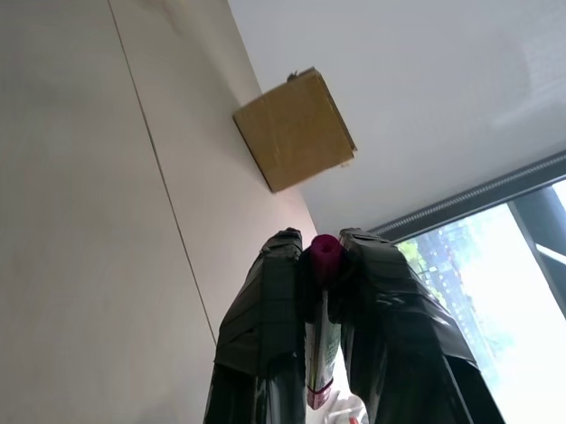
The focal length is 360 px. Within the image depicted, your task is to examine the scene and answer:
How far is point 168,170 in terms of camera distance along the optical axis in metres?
0.33

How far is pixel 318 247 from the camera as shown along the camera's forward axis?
78 millimetres

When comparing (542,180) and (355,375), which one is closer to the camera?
(355,375)

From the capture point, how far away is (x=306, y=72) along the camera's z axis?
48.4 cm

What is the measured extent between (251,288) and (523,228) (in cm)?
115.7

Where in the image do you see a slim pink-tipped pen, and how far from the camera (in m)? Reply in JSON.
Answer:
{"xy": [324, 258], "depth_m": 0.078}

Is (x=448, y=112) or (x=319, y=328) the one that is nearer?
(x=319, y=328)

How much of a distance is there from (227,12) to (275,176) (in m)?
0.53

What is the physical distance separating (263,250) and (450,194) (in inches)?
36.60

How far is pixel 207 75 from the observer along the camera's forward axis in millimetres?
537

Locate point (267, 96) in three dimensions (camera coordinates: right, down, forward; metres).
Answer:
(-0.022, -0.162, 0.498)

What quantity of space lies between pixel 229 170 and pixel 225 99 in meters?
0.16

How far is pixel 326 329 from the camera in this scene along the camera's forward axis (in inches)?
3.46

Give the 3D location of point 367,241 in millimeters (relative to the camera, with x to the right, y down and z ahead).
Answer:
(19, 7, 79)

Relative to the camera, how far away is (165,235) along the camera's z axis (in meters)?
0.29

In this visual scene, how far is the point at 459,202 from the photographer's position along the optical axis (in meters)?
0.90

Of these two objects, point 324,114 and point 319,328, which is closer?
point 319,328

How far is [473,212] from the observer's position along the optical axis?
2.978 feet
